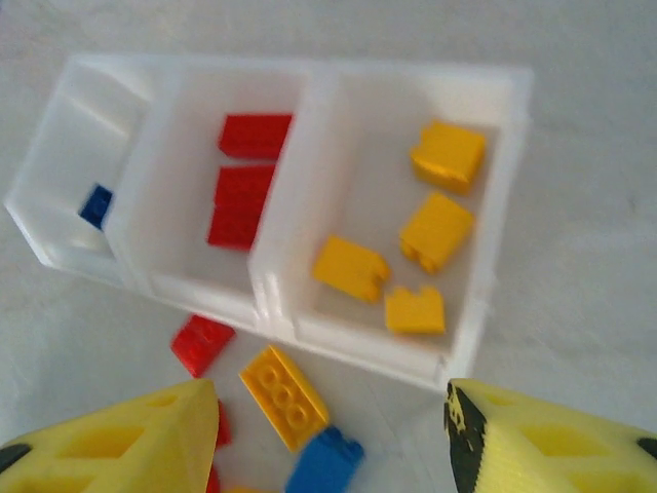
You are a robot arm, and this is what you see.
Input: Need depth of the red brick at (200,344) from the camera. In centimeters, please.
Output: Around 29.9 cm.
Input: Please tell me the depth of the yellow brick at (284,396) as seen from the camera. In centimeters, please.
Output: Roughly 27.1 cm.
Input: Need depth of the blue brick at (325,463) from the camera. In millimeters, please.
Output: I'd say 241 mm.
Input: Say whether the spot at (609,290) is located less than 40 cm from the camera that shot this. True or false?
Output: True.
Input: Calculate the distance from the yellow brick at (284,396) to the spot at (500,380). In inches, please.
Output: ~5.5 in
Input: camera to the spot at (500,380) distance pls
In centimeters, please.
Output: Around 25.1 cm.
